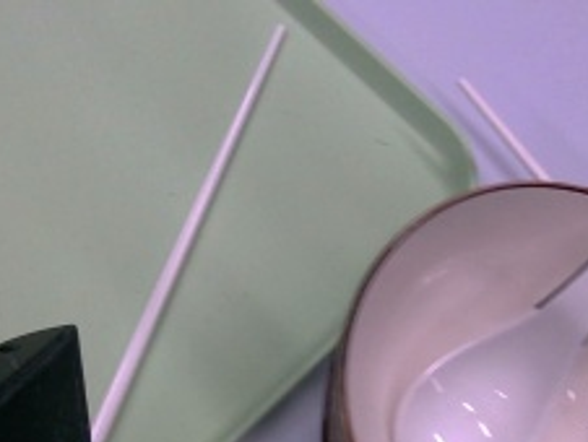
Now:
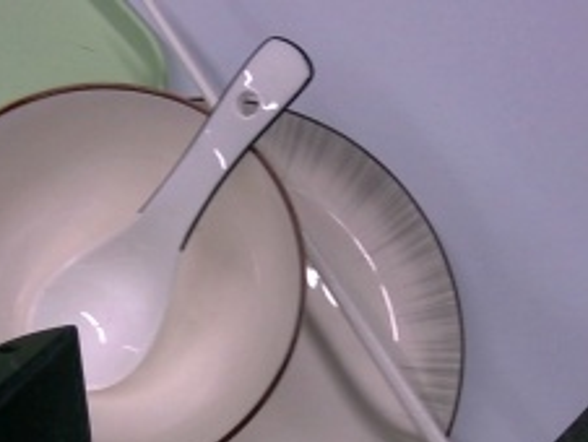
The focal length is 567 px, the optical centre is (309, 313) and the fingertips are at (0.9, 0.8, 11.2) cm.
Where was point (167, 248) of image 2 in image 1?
[568, 343]
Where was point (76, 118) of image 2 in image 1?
[487, 216]
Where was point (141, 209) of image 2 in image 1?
[540, 304]
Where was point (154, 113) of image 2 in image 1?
[564, 206]
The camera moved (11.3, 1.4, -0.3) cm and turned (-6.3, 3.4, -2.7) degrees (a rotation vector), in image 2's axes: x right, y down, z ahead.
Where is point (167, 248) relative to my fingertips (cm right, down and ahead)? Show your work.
Match in image 1: (568, 343)
Lens distortion: small
With the camera's turn undone = (568, 343) rotated by (6.3, -3.4, 2.7) degrees = (528, 292)
Disparity in x = 528 - 167 = 361 px
Pixels from centre = 528 - 309 = 219 px
Depth = (focal length × move right - pixels from centre × move ahead) / disparity = (567 × 11.3 - 219 × (-0.3)) / 361 = (6407.1 - (-65.7)) / 361 = 6472.8 / 361 = 17.9 cm
Right of the camera = (x - centre x) × depth / focal length = (167 - 309) × 17.9 / 567 = -4.5 cm
Down from the camera = (y - centre y) × depth / focal length = (248 - 313) × 17.9 / 567 = -2.1 cm
Offset = (right, down, depth) - fingertips = (-4.5, -2.1, 17.9) - (0.9, 0.8, 11.2) = (-5.4, -2.9, 6.7) cm
Would closing now pinch that exact spot? no
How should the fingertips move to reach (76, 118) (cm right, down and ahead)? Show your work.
Match in image 1: (487, 216)
Lens distortion: small
With the camera's turn undone = (487, 216) rotated by (6.3, -3.4, 2.7) degrees = (460, 160)
Disparity in x = 460 - 76 = 384 px
Pixels from centre = 460 - 309 = 151 px
Depth = (focal length × move right - pixels from centre × move ahead) / disparity = (567 × 11.3 - 151 × (-0.3)) / 384 = (6407.1 - (-45.3)) / 384 = 6452.4 / 384 = 16.8 cm
Right of the camera = (x - centre x) × depth / focal length = (76 - 309) × 16.8 / 567 = -6.9 cm
Down from the camera = (y - centre y) × depth / focal length = (118 - 313) × 16.8 / 567 = -5.8 cm
Offset = (right, down, depth) - fingertips = (-6.9, -5.8, 16.8) - (0.9, 0.8, 11.2) = (-7.8, -6.6, 5.6) cm
Would closing now pinch that exact spot? no
